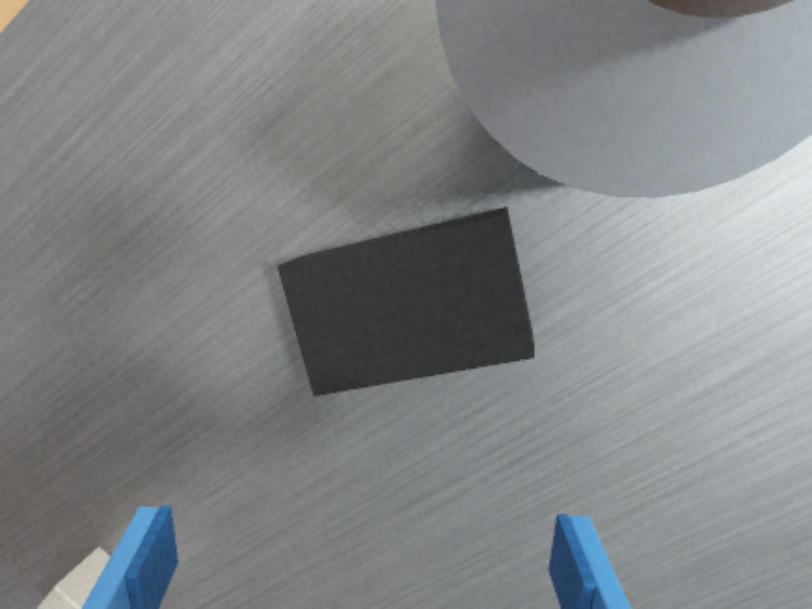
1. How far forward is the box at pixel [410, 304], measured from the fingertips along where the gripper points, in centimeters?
About 11.3cm.
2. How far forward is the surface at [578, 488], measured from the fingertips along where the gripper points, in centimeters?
About 11.9cm.
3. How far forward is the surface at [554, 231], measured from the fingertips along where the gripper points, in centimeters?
About 13.5cm.
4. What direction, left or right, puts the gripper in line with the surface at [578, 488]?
Right.
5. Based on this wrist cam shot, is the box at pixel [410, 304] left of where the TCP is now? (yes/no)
No.
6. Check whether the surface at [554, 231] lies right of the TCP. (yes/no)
Yes.
